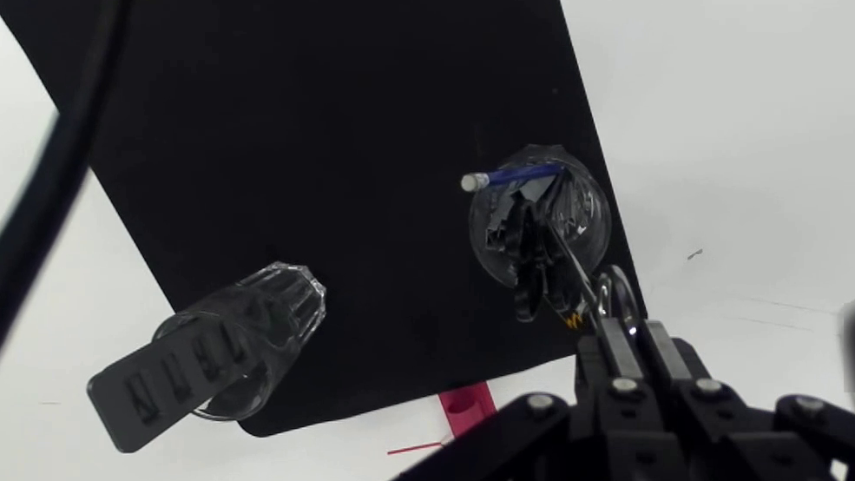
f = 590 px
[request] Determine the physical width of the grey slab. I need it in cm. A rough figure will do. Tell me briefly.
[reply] Around 5 cm, I'd say.
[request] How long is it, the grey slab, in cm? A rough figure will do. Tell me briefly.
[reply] It measures roughly 8 cm.
